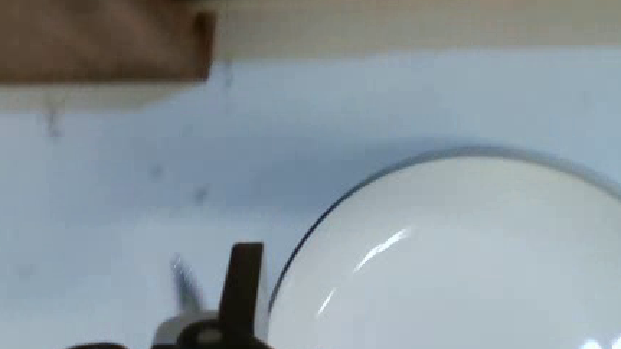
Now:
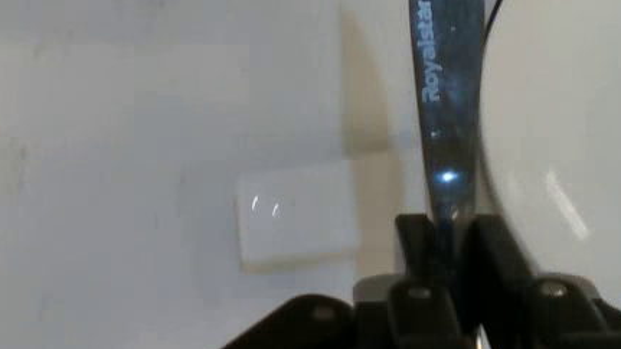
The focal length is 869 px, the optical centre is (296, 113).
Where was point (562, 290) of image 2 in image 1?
on the gripper
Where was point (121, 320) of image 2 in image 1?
out of view
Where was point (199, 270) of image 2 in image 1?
out of view
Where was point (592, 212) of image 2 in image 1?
out of view
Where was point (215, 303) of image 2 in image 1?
out of view
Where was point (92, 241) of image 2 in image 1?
out of view
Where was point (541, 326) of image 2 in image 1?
on the gripper
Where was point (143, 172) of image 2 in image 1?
out of view
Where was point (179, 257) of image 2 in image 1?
out of view
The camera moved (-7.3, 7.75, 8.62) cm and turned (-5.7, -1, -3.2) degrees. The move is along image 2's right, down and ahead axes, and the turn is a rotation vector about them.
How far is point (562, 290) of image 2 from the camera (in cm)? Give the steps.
Match in image 1: it moves with the camera, so can't triangulate
Depth ≈ 13.7 cm
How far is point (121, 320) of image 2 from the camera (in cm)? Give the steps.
Match in image 1: out of view, so can't triangulate
Depth ≈ 31.7 cm
